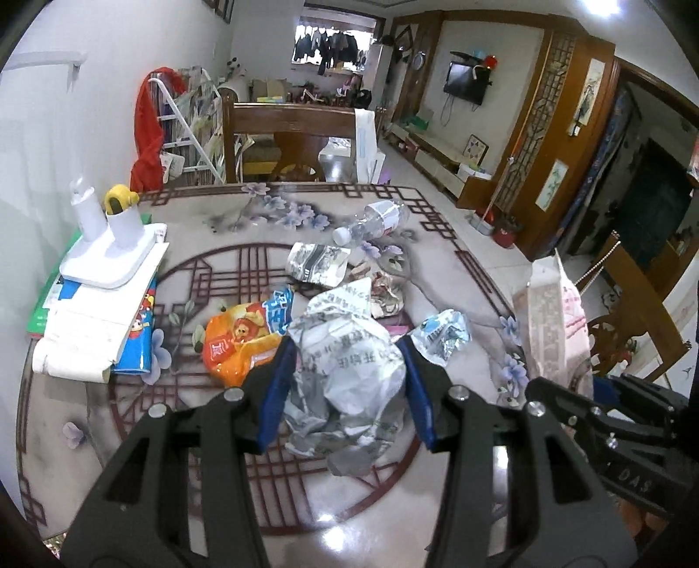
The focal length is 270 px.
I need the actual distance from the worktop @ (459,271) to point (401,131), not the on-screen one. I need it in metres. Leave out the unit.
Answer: 3.523
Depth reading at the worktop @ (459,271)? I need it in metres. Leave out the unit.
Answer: 0.502
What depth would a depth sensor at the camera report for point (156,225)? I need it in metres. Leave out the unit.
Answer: 0.403
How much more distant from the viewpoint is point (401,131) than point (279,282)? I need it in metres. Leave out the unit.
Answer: 2.952
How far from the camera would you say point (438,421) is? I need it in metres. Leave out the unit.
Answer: 0.068
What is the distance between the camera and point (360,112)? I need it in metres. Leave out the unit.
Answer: 0.602
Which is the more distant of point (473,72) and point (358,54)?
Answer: point (358,54)
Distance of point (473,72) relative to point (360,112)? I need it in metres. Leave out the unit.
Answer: 2.925
